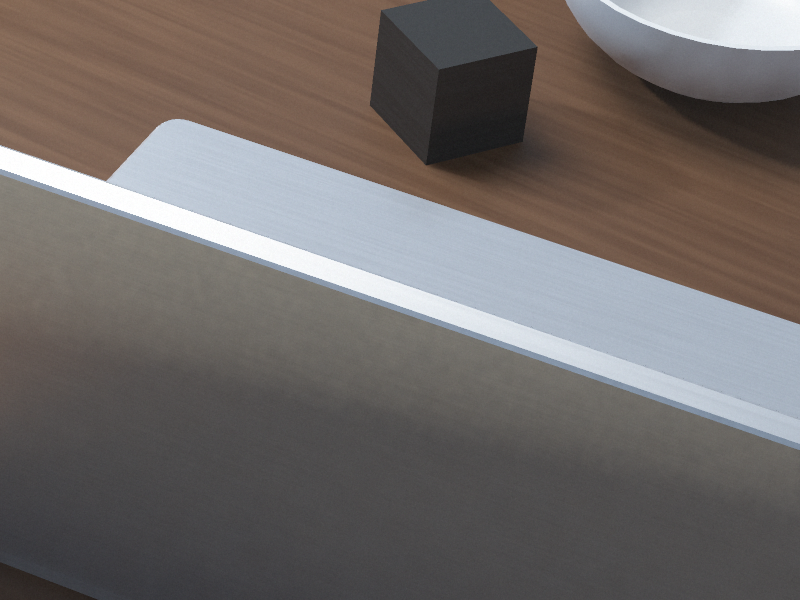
> Give me the range from the camera to pixel (321, 382). I need it in cm. Digits only.
73.2
> i need the depth for the cube at pixel (452, 77)
I need it in cm. Digits only.
108.6
> how far is the cube at pixel (452, 77) from pixel (478, 299) in real life
I need it in cm. Digits only.
10.4
